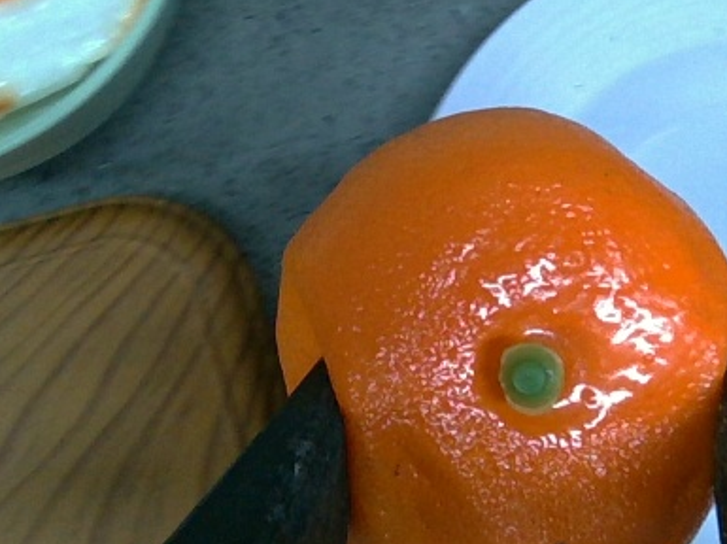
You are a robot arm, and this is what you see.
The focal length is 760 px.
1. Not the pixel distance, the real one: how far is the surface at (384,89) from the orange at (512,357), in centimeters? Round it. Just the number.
15
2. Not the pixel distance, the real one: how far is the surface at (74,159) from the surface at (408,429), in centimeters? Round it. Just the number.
16
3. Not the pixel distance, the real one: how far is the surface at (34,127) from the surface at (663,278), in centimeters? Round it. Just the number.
13
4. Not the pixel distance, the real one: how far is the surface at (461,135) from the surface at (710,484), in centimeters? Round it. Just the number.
6
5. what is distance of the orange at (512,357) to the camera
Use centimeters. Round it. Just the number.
9
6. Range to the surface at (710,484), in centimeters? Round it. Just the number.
10
